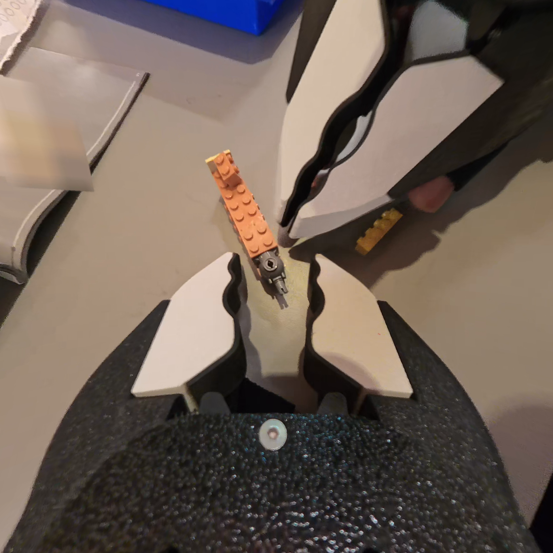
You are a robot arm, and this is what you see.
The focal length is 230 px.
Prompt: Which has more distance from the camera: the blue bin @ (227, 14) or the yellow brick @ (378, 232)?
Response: The blue bin.

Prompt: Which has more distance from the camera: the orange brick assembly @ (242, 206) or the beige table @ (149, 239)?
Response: The beige table.

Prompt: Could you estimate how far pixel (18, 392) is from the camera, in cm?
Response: 14.5 centimeters.

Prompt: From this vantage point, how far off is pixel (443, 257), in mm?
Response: 144 millimeters.

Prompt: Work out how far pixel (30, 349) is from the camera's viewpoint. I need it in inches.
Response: 5.9 inches.

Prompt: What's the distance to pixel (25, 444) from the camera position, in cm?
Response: 13.7 centimeters.

